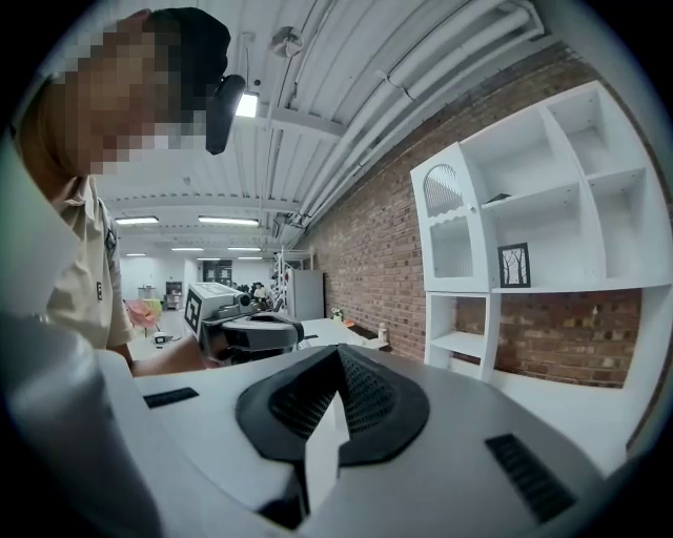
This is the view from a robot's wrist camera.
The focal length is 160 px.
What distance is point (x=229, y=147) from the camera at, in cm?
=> Close to 144.7 centimetres.
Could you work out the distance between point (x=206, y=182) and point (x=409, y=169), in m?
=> Somewhere around 2.947 metres.
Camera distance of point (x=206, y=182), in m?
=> Approximately 2.000 metres.
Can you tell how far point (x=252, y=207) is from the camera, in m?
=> Around 2.733 metres.
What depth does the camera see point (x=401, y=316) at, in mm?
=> Estimated at 1253 millimetres.
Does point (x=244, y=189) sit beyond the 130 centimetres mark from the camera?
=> yes
